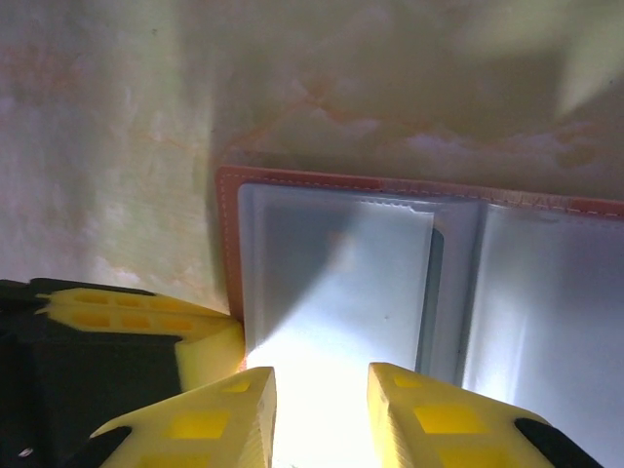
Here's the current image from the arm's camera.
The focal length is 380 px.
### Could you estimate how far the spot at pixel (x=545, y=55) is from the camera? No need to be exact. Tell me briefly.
Depth: 8 centimeters.

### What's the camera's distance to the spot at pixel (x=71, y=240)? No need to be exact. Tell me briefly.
20 centimeters.

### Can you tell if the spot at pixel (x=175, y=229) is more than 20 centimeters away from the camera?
No.

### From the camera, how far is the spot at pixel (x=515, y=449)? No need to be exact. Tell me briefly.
6 centimeters, roughly.

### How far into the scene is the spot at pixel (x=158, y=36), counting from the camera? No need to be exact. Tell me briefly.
Around 14 centimeters.

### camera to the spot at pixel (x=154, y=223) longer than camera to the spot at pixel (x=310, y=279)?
Yes.

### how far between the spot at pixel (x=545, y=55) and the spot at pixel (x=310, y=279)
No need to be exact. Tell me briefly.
Looks like 8 centimeters.

